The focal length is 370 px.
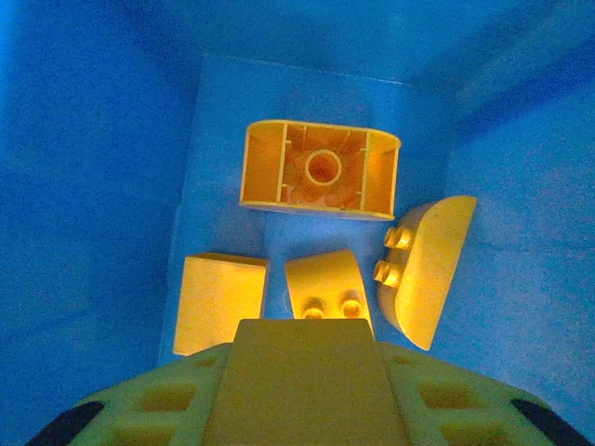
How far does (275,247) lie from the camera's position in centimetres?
17.1

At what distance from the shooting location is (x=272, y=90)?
0.172 m

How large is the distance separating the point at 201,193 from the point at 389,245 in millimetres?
90

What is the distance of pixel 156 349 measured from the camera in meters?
0.165

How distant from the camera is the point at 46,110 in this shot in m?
0.076

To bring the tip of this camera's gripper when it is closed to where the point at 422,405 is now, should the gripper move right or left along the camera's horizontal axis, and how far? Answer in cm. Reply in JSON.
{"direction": "right", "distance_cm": 2.0}

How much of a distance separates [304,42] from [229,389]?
136mm

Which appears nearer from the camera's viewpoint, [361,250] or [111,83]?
[111,83]

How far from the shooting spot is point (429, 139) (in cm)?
17.3

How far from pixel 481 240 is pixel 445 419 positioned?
0.316 feet

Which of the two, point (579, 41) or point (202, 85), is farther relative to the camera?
point (202, 85)

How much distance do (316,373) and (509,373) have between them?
0.077 metres

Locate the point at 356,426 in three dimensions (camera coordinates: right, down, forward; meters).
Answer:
(0.010, 0.033, 0.060)

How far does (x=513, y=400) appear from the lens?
2.43 inches

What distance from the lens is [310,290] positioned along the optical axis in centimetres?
14.8

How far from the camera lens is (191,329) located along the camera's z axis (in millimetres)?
141

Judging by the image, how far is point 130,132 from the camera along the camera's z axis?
114 mm

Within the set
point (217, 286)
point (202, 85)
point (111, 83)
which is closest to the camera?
point (111, 83)

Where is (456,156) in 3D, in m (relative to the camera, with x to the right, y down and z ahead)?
(0.073, -0.032, 0.167)

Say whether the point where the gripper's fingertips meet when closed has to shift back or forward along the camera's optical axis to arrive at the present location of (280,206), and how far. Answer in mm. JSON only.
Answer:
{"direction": "forward", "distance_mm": 42}

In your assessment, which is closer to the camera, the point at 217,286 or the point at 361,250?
the point at 217,286

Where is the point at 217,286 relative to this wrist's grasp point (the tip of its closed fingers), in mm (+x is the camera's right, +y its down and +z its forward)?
(-33, -11, 49)

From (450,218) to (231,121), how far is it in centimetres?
10.7

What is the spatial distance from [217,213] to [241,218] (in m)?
0.012

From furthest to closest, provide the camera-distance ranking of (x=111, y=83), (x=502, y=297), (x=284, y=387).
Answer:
(x=502, y=297), (x=111, y=83), (x=284, y=387)

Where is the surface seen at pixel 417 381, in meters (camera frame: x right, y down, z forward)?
(0.023, 0.030, 0.070)

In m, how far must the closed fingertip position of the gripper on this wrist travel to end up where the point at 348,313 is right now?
0.055
